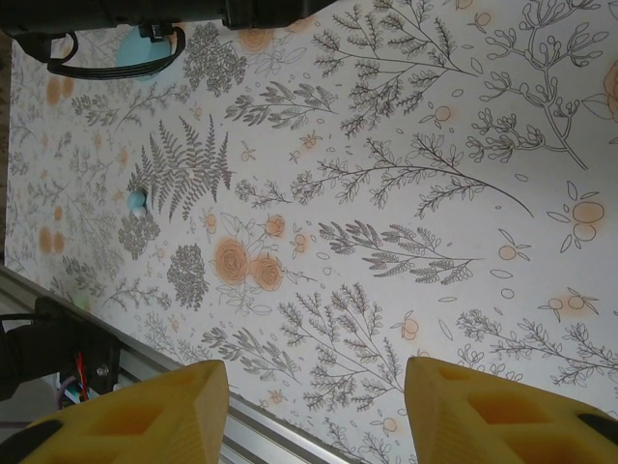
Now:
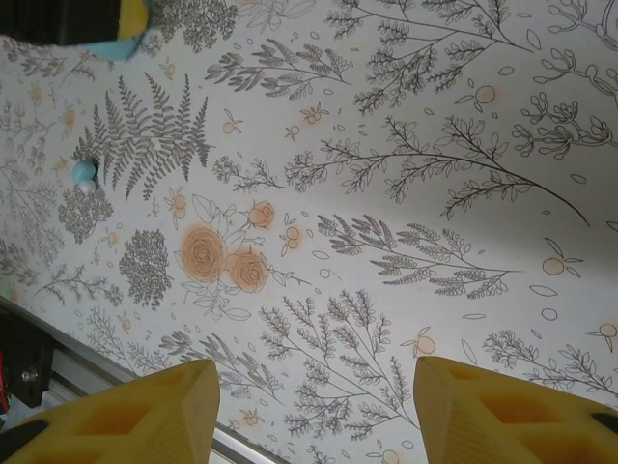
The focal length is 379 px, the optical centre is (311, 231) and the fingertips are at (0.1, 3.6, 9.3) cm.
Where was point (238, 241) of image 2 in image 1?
[258, 249]
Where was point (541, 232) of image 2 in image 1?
[495, 224]
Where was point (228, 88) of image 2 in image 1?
[243, 124]
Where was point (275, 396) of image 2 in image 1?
[295, 377]
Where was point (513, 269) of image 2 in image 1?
[475, 257]
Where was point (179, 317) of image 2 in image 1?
[215, 315]
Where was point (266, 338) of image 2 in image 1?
[284, 329]
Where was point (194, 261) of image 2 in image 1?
[225, 268]
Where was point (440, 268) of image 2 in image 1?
[418, 260]
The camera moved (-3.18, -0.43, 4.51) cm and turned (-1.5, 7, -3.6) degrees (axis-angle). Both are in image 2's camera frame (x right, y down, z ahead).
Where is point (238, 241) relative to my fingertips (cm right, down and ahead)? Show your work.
Same point in image 1: (258, 249)
Lens distortion: small
Without the rotation = (258, 249) rotated by (1.5, -7, 3.6) degrees = (209, 234)
Shift in x = 209 − 238 = -29 px
Pixels from centre = 209 − 311 = -102 px
Depth = (focal length × move right − pixels from centre × move ahead) / shift = (379 × (-3.18) − (-102) × 4.51) / (-29) = (-1205.22 − (-460.02)) / (-29) = -745.2 / (-29) = 25.7 cm
Right of the camera = (x − centre x) × depth / focal length = (238 − 311) × 25.7 / 379 = -5.0 cm
Down from the camera = (y − centre y) × depth / focal length = (241 − 231) × 25.7 / 379 = 0.7 cm
From the fingertips = (right, down, depth) − fingertips = (-5.0, 0.7, 25.7) − (0.1, 3.6, 9.3) = (-5.1, -2.9, 16.4) cm
Would the fingertips close on that exact spot? no
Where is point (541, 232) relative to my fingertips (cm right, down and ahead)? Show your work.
Same point in image 1: (495, 224)
Lens distortion: small
Without the rotation = (495, 224) rotated by (1.5, -7, 3.6) degrees = (441, 224)
Shift in x = 441 − 541 = -100 px
Pixels from centre = 441 − 311 = 130 px
Depth = (focal length × move right − pixels from centre × move ahead) / shift = (379 × (-3.18) − 130 × 4.51) / (-100) = (-1205.22 − 586.3) / (-100) = -1791.52 / (-100) = 17.9 cm
Right of the camera = (x − centre x) × depth / focal length = (541 − 311) × 17.9 / 379 = 10.9 cm
Down from the camera = (y − centre y) × depth / focal length = (232 − 231) × 17.9 / 379 = 0.0 cm
From the fingertips = (right, down, depth) − fingertips = (10.9, 0.0, 17.9) − (0.1, 3.6, 9.3) = (10.8, -3.6, 8.6) cm
Would the fingertips close on that exact spot? no
